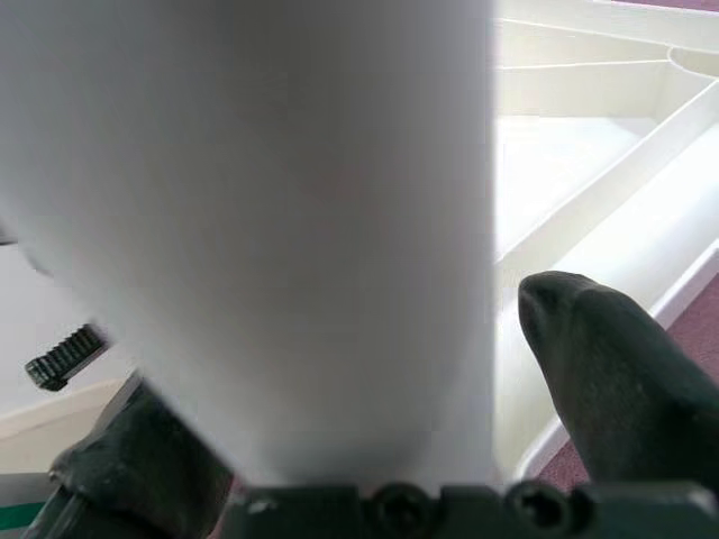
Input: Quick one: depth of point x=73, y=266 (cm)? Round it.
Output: ~6 cm
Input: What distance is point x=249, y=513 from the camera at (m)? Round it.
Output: ~0.05 m
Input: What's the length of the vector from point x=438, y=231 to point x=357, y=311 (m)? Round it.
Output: ~0.02 m
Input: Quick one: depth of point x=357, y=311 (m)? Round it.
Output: ~0.06 m
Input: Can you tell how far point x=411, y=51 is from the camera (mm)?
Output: ~62 mm
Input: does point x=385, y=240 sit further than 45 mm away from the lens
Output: Yes
